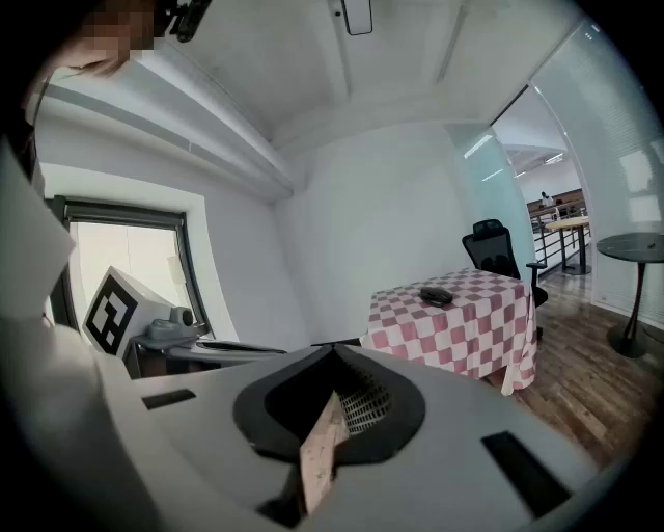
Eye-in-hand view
Say whether the spot at column 402, row 228 is located less than 300 cm from the camera that shot this. True or false? -> True.
Distance between the spot at column 391, row 290 and the spot at column 277, row 163 please
I need it in cm. Tell me briefly. -> 144 cm or so.
Figure out the depth difference between the spot at column 289, row 316 and the closer spot at column 252, row 303
I need it in cm. Answer in a sentence. -> The spot at column 289, row 316 is farther by 47 cm.
